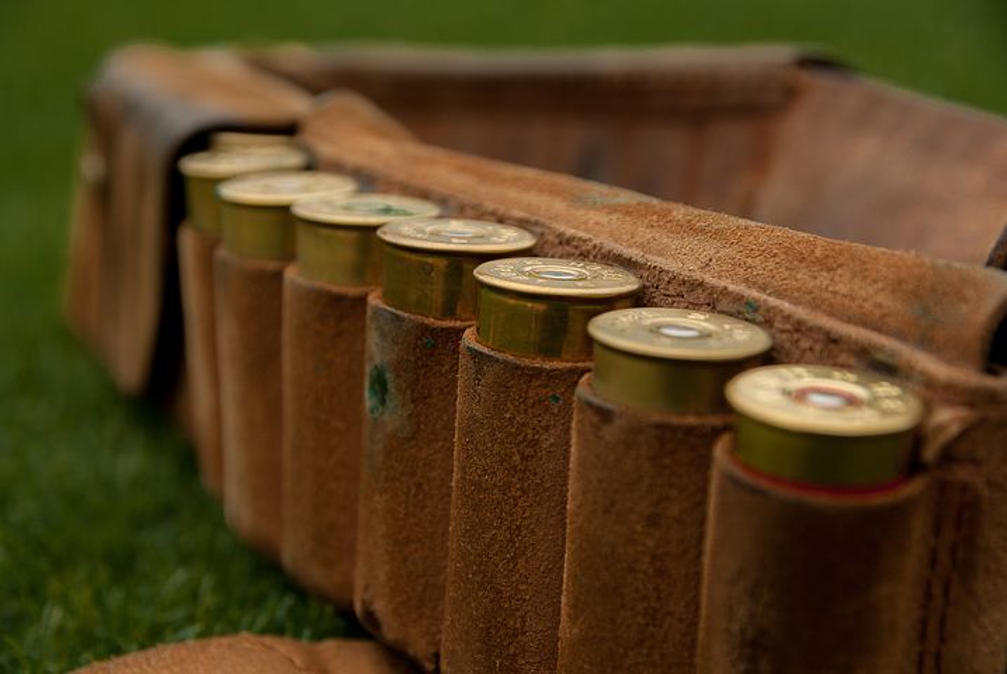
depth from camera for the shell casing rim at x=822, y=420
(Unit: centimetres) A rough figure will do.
About 21cm.
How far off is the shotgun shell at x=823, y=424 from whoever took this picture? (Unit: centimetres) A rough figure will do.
About 21cm.
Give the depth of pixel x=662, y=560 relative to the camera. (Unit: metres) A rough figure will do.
About 0.24m.
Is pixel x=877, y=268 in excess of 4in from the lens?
Yes.
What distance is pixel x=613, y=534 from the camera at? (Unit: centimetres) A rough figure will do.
About 24cm.
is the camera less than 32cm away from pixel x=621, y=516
Yes.
